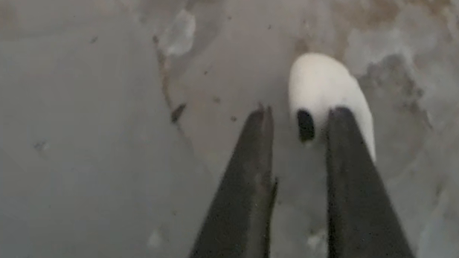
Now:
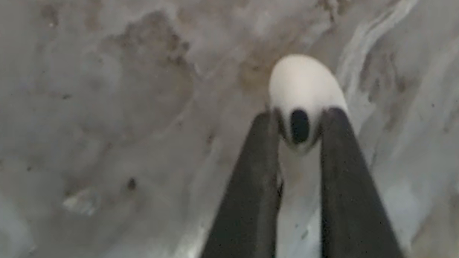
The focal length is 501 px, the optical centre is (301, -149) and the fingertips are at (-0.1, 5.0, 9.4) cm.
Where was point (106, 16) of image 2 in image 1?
[350, 55]
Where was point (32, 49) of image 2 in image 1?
[285, 82]
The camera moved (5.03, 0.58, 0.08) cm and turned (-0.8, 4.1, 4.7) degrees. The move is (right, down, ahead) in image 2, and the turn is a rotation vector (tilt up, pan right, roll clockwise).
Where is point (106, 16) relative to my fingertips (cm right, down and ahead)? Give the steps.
Match in image 1: (350, 55)
Lens distortion: small
With the camera's turn undone = (350, 55) rotated by (0.8, -4.1, -4.7) degrees = (330, 43)
Shift in x = 330 - 106 = 224 px
Pixels from centre = 330 - 301 = 29 px
Depth = (focal length · move right - pixels from centre · move ahead) / shift = (501 · 5.03 - 29 · 0.08) / 224 = (2520.03 - 2.32) / 224 = 2517.71 / 224 = 11.2 cm
Right of the camera ≈ -4.4 cm
Down from the camera ≈ 3.5 cm
From the fingertips = (right, down, depth) - fingertips = (-4.4, 3.5, 11.2) - (-0.1, 5.0, 9.4) = (-4.3, -1.5, 1.8) cm
Between the fingers? no
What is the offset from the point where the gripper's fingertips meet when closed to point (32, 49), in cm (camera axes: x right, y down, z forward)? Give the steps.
Match in image 1: (285, 82)
Lens distortion: small
With the camera's turn undone = (285, 82) rotated by (0.8, -4.1, -4.7) degrees = (268, 76)
Shift in x = 268 - 32 = 236 px
Pixels from centre = 268 - 301 = -33 px
Depth = (focal length · move right - pixels from centre · move ahead) / shift = (501 · 5.03 - (-33) · 0.08) / 236 = (2520.03 - (-2.64)) / 236 = 2522.67 / 236 = 10.7 cm
Right of the camera ≈ -5.8 cm
Down from the camera ≈ 4.0 cm
From the fingertips = (right, down, depth) - fingertips = (-5.8, 4.0, 10.7) - (-0.1, 5.0, 9.4) = (-5.7, -1.0, 1.3) cm
Between the fingers? no
